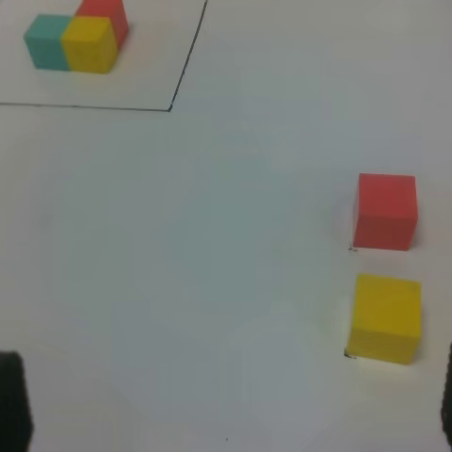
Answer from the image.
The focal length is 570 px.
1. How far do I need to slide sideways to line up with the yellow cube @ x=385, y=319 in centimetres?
Relative to the jaws, the side-to-side position of the yellow cube @ x=385, y=319 is 11.0 cm right.
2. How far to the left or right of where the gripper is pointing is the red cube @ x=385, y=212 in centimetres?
To be in line with the red cube @ x=385, y=212, the fingertips should slide 12.7 cm right.
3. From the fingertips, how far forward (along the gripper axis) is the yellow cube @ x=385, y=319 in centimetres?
Measured along the approach axis, the fingertips are short of the yellow cube @ x=385, y=319 by 20.2 cm.
